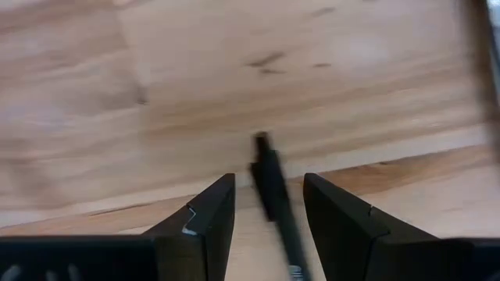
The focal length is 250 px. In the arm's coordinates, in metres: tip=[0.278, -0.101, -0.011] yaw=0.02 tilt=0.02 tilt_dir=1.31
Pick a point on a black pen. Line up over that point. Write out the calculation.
Black pen: at (275, 204)
Where the gripper would land: (275, 186)
Offset right in the image ~ 0.000 m
Offset up in the image ~ -0.008 m
Image right, in the arm's axes = (cos(yaw), sin(yaw)) = (cos(0.02), sin(0.02)) = (1.000, 0.020)
Image up, in the arm's axes = (-sin(yaw), cos(yaw)) = (-0.020, 1.000)
Move = offset right * image right + offset up * image up = 0.000 * (1.000, 0.020) + (-0.008) * (-0.020, 1.000) = (0.000, -0.008) m
New position = tip + move = (0.278, -0.101) + (0.000, -0.008) = (0.278, -0.109) m
Distance to move = sqrt(0.000**2 + (-0.008)**2) = 0.008 m
Already lined up (within 0.02 m)? 0.008 < 0.02, so yes
